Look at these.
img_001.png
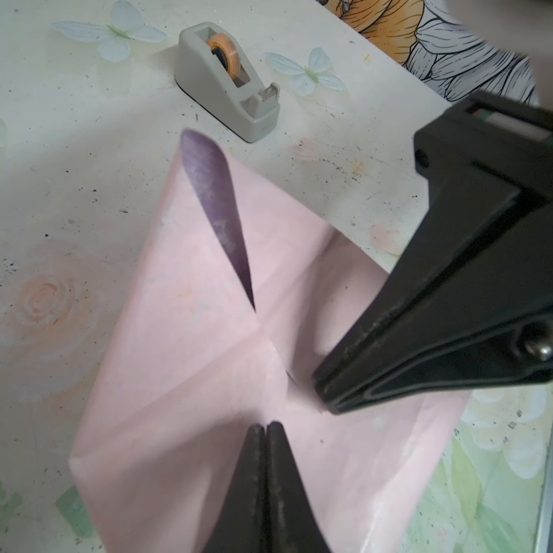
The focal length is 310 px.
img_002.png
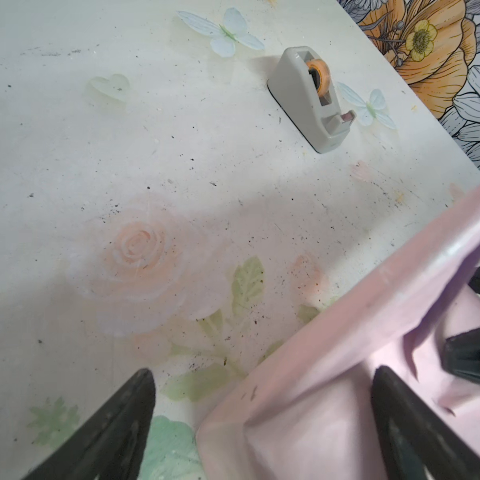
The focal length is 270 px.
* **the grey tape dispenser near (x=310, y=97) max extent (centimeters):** 12.0
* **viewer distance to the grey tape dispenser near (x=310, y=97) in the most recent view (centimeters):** 31.7
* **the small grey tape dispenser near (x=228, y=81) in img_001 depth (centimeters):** 31.6
